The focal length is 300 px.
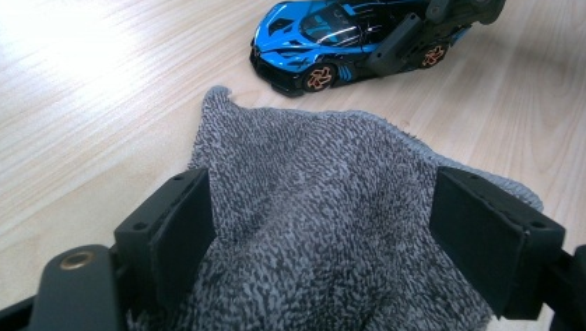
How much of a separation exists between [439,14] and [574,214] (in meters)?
0.133

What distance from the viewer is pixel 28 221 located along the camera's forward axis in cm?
13.4

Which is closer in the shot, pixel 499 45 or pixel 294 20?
pixel 294 20

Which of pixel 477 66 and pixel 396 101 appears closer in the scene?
pixel 396 101

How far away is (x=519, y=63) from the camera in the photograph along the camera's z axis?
24.3 centimetres

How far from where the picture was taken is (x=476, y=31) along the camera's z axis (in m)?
0.265

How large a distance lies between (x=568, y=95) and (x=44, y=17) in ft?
1.269

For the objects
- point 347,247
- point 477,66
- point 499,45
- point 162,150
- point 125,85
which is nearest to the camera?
point 347,247

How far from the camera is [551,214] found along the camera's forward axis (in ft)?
0.537

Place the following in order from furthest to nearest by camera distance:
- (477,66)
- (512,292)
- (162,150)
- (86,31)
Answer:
(477,66) > (86,31) > (162,150) > (512,292)

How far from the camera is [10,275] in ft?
0.398

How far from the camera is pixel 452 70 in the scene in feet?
0.751

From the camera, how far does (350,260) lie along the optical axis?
0.099m

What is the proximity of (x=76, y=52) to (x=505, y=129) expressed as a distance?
0.940ft

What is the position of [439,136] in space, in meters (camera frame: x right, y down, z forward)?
(0.091, -0.018, 0.188)

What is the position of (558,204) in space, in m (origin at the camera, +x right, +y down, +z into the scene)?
(0.148, 0.022, 0.168)

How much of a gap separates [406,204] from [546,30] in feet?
0.944

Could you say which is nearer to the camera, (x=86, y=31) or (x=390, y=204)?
(x=390, y=204)

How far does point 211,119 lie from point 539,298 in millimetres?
136

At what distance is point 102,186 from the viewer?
14.7 centimetres

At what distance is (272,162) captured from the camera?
139mm

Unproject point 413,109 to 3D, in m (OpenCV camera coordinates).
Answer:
(0.079, -0.037, 0.199)

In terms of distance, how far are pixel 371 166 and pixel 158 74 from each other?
0.494 feet
